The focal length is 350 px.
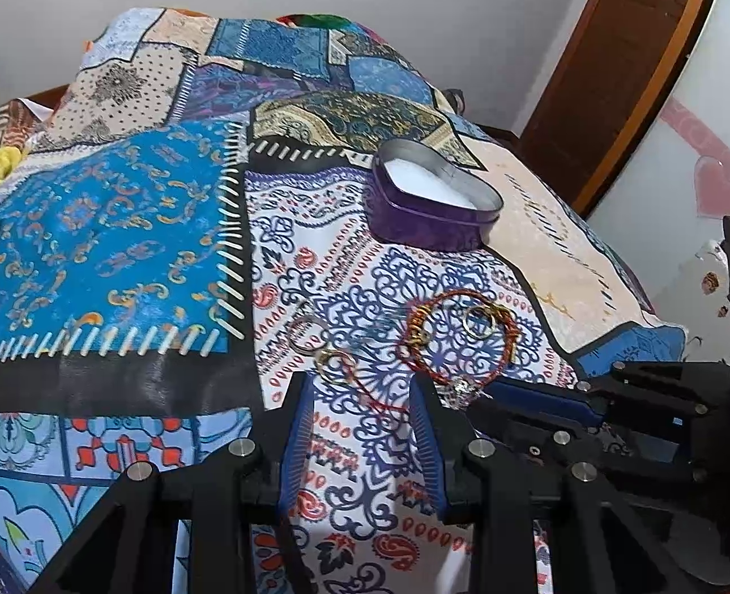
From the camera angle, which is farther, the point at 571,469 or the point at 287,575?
the point at 287,575

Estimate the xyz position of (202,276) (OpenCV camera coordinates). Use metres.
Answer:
(-0.082, -0.010, 0.162)

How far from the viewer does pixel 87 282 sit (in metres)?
0.136

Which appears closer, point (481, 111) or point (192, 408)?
point (192, 408)

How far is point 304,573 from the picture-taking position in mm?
97

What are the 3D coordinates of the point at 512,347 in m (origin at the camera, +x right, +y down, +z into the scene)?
(0.082, 0.028, 0.180)

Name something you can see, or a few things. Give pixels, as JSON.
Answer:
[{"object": "wooden door", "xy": [622, 60]}, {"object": "thin red cord", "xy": [379, 400]}, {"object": "gold rings", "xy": [333, 363]}]

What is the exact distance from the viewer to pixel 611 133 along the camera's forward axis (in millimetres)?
1356

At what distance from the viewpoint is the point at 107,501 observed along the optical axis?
0.165 feet

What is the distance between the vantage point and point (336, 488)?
12.0 cm

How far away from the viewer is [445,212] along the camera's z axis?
0.201 meters

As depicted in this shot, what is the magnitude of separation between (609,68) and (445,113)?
1.803 meters

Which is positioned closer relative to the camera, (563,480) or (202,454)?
(563,480)

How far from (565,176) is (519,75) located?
69.5 cm

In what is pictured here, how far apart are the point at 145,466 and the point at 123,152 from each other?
0.874 feet

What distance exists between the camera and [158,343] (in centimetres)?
13.6

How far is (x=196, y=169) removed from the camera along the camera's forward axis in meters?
0.237

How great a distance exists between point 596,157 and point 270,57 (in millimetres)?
1735
